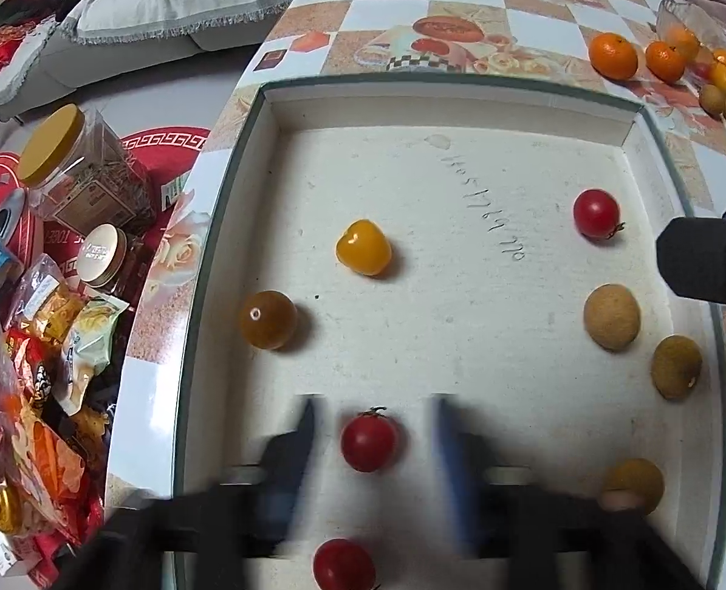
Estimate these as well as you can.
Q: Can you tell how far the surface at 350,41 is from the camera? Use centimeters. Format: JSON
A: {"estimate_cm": 23.0}
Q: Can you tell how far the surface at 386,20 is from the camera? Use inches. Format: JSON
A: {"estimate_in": 9.4}
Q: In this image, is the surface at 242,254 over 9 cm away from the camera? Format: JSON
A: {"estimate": true}
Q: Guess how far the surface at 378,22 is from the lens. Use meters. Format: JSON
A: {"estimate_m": 0.238}
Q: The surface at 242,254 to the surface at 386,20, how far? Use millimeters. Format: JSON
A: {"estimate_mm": 224}
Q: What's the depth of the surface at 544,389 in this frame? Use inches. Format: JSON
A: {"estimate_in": 5.2}
